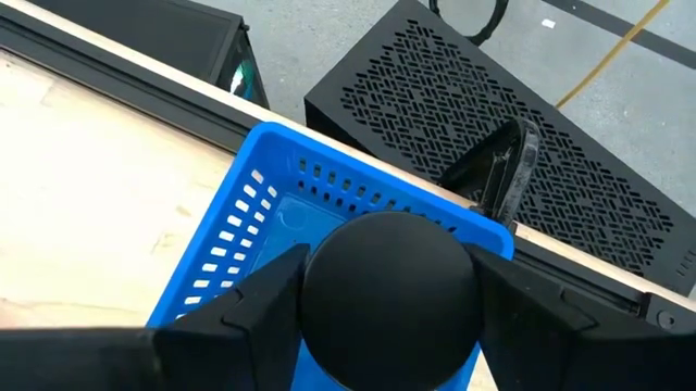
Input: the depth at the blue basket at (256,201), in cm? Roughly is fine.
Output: ~16 centimetres
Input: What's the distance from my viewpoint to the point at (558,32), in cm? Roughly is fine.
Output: ~126 centimetres
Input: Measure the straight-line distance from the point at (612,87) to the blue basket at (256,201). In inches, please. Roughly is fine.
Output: ~58 inches
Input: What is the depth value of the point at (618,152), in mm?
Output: ~1173 millimetres
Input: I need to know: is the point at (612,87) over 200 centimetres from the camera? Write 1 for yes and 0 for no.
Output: 0
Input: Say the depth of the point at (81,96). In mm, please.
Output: ~197 millimetres
